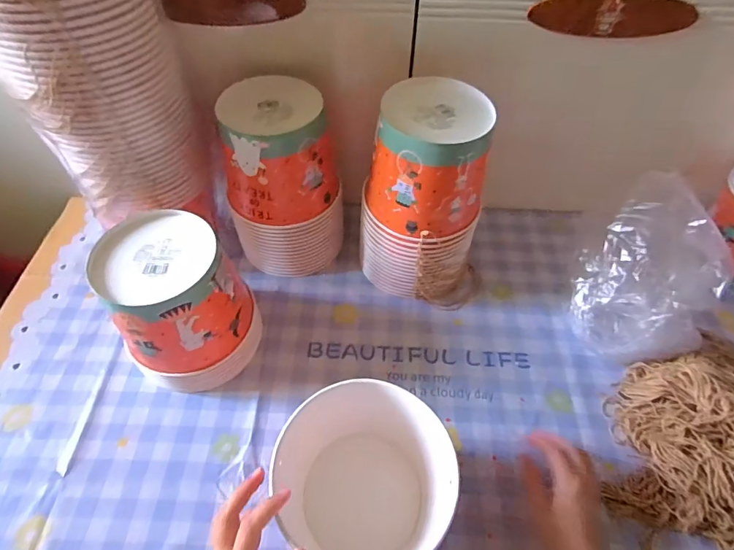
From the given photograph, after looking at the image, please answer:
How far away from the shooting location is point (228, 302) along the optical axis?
49.7 cm

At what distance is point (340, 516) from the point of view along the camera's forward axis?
18.75 inches

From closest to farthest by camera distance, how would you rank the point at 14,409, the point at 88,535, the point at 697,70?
the point at 88,535 → the point at 14,409 → the point at 697,70

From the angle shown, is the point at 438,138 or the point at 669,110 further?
the point at 669,110

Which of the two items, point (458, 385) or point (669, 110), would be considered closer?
point (458, 385)

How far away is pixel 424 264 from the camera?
22.57 inches

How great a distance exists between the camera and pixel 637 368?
22.23 inches

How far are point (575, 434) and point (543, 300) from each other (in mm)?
200

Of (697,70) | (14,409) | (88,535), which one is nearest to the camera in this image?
(88,535)

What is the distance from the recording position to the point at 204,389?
1.812 feet

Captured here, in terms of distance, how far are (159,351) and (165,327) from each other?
0.155ft

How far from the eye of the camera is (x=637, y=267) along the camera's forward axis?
1.648 feet

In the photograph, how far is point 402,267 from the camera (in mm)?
595

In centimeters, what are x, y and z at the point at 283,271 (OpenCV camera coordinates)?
(-12.9, -0.5, 65.8)

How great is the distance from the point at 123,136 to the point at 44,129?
82 millimetres

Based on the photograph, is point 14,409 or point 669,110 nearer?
point 14,409

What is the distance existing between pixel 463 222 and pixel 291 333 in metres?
0.285

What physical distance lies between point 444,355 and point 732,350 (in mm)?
411

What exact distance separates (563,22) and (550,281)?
0.356 m

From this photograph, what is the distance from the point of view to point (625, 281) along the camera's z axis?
502mm

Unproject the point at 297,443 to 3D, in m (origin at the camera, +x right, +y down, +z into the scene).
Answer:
(-0.080, 0.194, 0.492)

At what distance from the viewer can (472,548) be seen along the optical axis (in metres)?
0.455

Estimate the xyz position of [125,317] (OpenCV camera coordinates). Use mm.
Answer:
(-248, 44, 439)
